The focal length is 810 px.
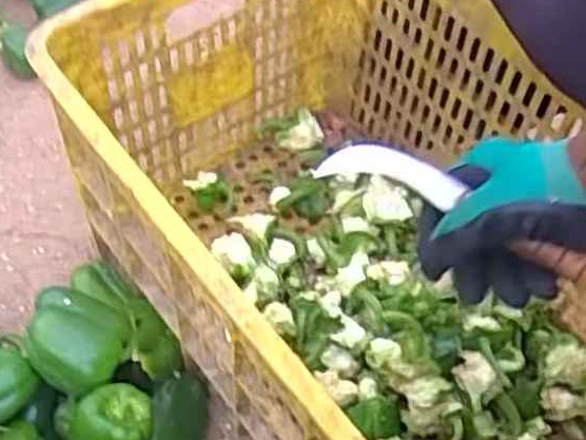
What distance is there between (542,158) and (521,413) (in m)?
0.35

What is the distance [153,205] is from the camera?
52.9cm

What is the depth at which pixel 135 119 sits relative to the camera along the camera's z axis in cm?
75.3

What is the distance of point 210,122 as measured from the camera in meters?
0.84

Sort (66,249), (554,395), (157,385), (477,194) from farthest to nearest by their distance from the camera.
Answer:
(66,249) → (554,395) → (157,385) → (477,194)

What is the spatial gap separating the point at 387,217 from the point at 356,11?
0.668 feet

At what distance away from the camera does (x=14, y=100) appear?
0.94 meters

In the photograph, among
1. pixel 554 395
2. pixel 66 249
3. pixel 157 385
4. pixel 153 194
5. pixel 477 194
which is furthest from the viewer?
pixel 66 249

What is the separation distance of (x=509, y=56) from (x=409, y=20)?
0.12 metres

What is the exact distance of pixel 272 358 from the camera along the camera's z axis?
0.48 metres

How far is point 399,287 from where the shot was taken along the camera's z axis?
2.449 feet

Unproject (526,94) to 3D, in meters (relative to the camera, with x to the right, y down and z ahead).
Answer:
(0.191, -0.103, 0.679)

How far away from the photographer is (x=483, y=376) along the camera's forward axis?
0.71m

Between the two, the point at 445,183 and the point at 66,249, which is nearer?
the point at 445,183

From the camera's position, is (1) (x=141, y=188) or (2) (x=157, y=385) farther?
(2) (x=157, y=385)

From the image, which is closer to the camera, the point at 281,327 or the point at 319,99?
the point at 281,327

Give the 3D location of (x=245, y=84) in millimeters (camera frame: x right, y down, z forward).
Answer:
(-49, -136, 820)

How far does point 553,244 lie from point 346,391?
12.28 inches

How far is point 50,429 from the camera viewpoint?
67.5cm

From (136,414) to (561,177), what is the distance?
35.8cm

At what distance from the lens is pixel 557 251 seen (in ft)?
1.54

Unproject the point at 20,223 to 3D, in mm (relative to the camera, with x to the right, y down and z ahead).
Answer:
(-289, 3, 851)

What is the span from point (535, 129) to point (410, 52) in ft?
0.49
